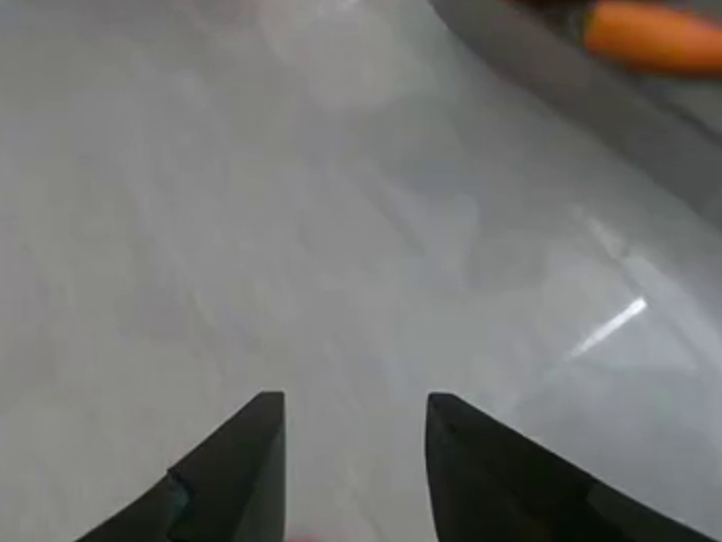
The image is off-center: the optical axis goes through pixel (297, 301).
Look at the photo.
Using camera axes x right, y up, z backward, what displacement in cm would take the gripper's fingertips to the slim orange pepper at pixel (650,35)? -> (10.0, 10.2, -9.6)
